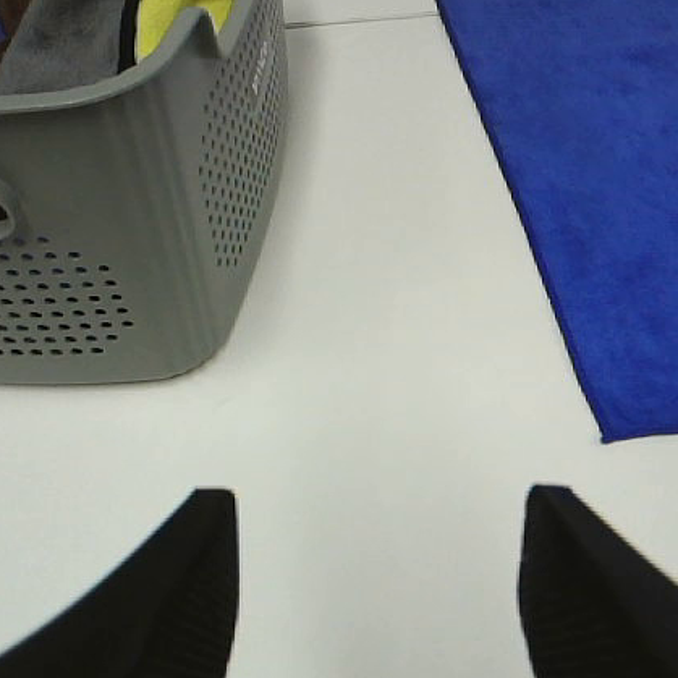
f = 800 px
Q: How far is the fingertip position from the grey cloth located at column 59, row 47?
A: 389 millimeters
